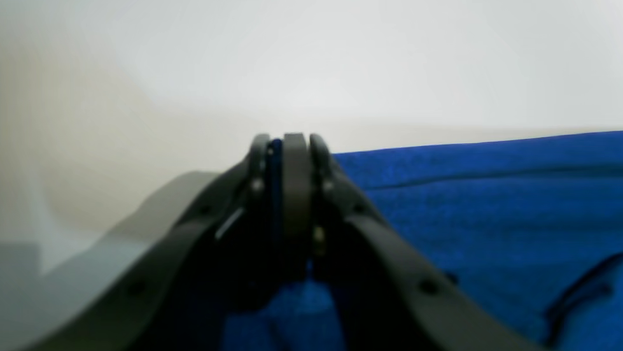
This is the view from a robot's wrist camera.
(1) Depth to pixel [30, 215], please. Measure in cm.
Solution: About 13.1 cm.
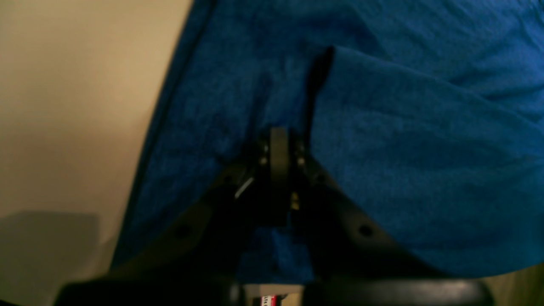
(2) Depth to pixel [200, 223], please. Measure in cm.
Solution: About 6.6 cm.
